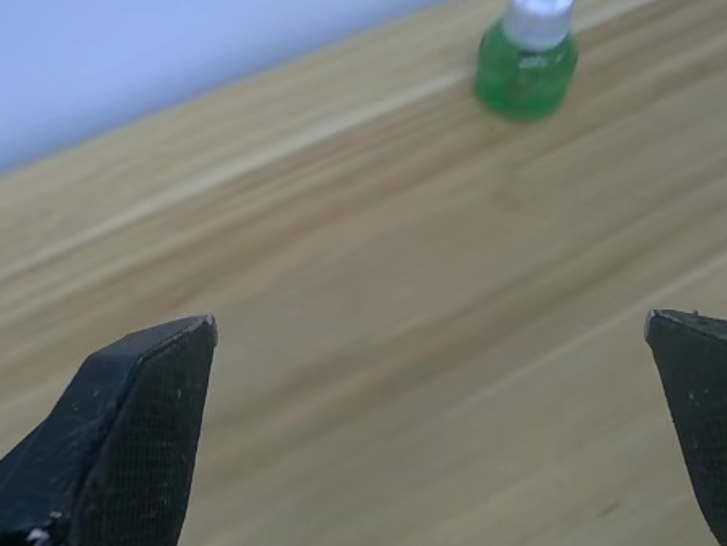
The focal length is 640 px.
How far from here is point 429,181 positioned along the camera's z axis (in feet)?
1.05

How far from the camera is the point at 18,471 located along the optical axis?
0.06 m

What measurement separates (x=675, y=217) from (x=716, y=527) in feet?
0.85

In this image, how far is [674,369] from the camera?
9.3 centimetres

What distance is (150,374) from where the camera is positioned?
3.01 inches

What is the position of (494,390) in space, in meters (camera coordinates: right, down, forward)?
(0.056, 0.050, 0.270)

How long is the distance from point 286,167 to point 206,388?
0.793 feet

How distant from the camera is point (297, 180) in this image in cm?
32.5

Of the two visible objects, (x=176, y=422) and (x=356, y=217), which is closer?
(x=176, y=422)

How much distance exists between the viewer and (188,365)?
0.293 feet

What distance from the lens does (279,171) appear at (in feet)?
1.08

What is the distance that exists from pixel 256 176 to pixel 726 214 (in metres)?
0.23

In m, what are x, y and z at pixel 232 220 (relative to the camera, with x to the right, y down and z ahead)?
(-0.064, -0.025, 0.315)

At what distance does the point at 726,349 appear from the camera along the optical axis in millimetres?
80

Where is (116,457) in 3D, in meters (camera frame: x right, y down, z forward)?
(-0.025, 0.019, 0.065)

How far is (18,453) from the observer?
0.221 ft

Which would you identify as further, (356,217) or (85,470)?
(356,217)

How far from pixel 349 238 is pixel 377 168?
43 mm

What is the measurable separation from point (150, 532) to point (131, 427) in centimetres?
1.3

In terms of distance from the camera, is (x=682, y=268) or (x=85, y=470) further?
(x=682, y=268)

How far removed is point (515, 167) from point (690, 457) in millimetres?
251
